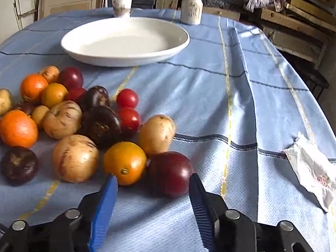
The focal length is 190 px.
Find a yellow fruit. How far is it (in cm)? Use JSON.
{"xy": [124, 161], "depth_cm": 14.6}
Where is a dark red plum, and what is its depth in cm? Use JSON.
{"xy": [170, 173], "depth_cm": 14.3}
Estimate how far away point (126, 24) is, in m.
0.42
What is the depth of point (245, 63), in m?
0.33
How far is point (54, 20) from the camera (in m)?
0.56
